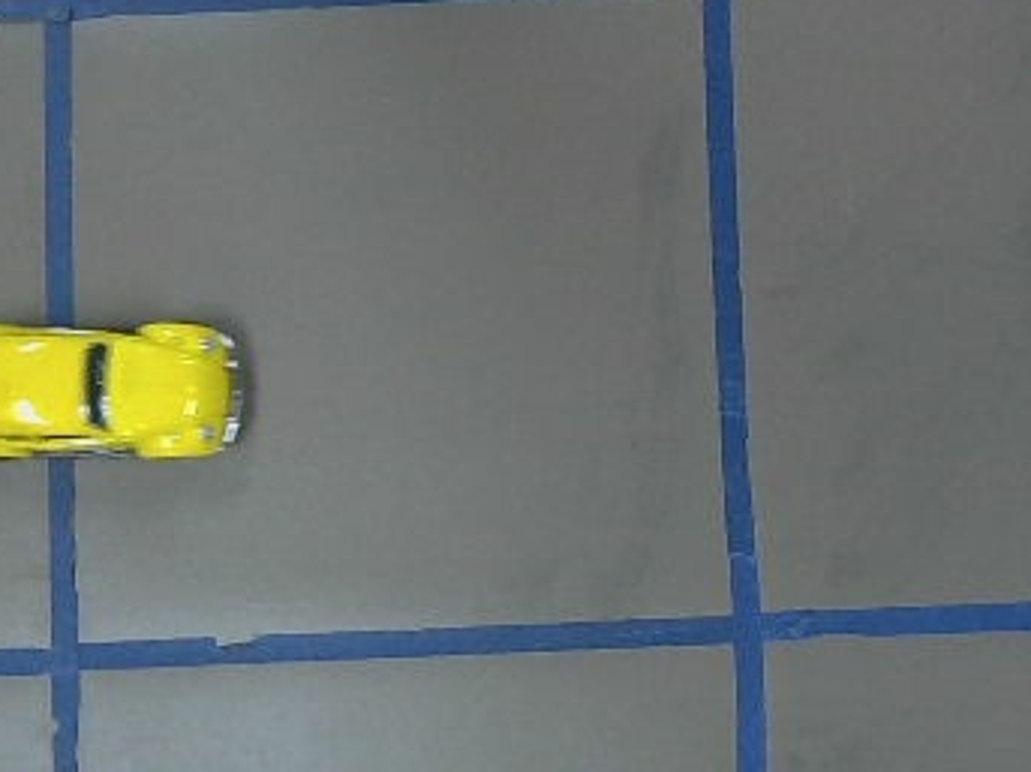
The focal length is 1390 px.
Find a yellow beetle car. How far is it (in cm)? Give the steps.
Location: (10, 392)
Endpoints: (79, 331), (79, 455)
Size in pixels = 455 - 331 = 124 px
Physical size ≈ 4.3 cm
Depth = focal length × physical size / size in pixels = 1390 × 4.3 / 124 = 48.2 cm
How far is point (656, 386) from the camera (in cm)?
50.4
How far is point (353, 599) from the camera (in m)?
0.50
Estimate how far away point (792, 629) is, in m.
0.50
